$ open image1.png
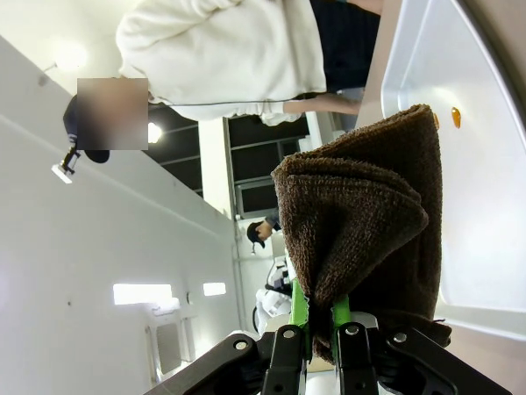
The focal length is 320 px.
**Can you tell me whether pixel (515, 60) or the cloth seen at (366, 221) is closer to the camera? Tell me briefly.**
That's the cloth seen at (366, 221).

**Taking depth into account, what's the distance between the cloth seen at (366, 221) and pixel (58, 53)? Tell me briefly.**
About 433.2 cm apart.

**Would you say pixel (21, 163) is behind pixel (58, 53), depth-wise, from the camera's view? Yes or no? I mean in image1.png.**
no

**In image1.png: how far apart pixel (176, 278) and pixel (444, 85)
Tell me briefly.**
Looks like 351.3 cm.

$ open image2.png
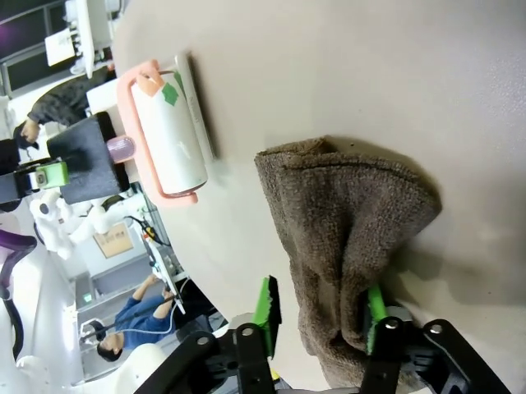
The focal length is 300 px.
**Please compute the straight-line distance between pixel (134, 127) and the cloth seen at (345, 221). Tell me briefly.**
That's roughly 19.9 cm.

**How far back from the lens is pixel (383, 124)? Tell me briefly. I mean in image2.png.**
Close to 11.4 cm.

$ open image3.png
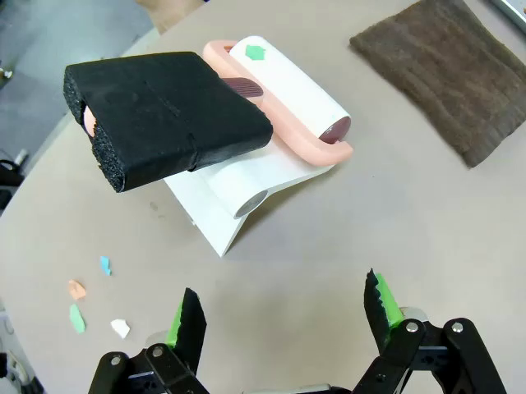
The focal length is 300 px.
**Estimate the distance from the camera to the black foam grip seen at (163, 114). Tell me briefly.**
Looks like 11.9 cm.

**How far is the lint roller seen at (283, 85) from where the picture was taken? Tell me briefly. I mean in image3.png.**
18.9 cm from the camera.

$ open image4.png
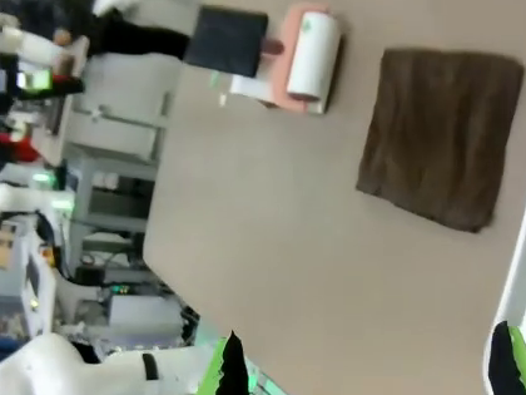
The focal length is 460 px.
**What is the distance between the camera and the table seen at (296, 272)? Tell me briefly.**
55.0 cm, roughly.

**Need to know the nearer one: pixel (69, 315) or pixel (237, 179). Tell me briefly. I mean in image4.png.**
Going with pixel (237, 179).

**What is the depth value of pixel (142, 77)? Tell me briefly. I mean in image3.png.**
12.7 cm, roughly.

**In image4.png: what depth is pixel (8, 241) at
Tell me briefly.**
270.4 cm, roughly.

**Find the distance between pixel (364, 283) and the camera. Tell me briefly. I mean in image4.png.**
I'd say 46.4 cm.

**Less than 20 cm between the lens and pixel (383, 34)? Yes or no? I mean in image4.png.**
no

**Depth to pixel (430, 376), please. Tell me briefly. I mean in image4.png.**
38.0 cm or so.

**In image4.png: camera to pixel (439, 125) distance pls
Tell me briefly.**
Around 40.2 cm.

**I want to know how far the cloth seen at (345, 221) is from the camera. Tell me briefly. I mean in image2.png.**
Approximately 12.6 cm.

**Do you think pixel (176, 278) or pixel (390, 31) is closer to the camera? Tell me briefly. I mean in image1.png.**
Pixel (390, 31) is nearer the lens.

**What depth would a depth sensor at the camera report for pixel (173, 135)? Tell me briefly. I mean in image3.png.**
11.5 cm, roughly.

